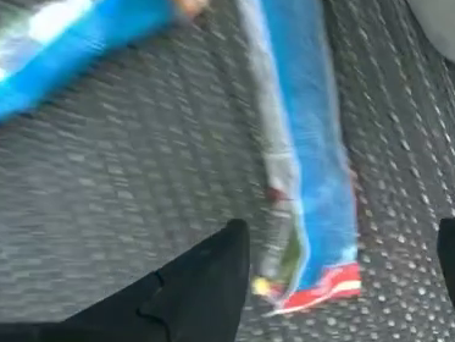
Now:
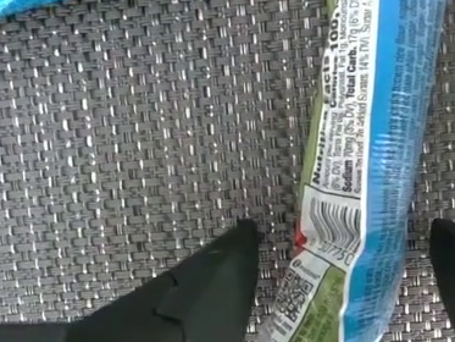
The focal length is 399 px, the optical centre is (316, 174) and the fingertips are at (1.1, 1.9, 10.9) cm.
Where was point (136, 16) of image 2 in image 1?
[126, 75]
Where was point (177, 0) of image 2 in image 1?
[150, 55]
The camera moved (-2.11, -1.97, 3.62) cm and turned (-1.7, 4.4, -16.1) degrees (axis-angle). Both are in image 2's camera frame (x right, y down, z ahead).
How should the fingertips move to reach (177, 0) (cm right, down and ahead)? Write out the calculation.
Same point in image 1: (150, 55)
Lens distortion: small
Corrected for the turn = (150, 55) rotated by (1.7, -4.4, 16.1) degrees = (155, -10)
Disparity in x = 155 - 177 = -22 px
Pixels from centre = 155 - 316 = -161 px
Depth = (focal length · move right - pixels from centre · move ahead) / disparity = (399 · (-2.11) - (-161) · 3.62) / (-22) = (-841.89 - (-582.82)) / (-22) = -259.07 / (-22) = 11.8 cm
Right of the camera = (x - centre x) · depth / focal length = (177 - 316) · 11.8 / 399 = -4.1 cm
Down from the camera = (y - centre y) · depth / focal length = (0 - 174) · 11.8 / 399 = -5.1 cm
Offset = (right, down, depth) - fingertips = (-4.1, -5.1, 11.8) - (1.1, 1.9, 10.9) = (-5.2, -7.0, 0.9) cm
Would the fingertips close on that exact spot? no
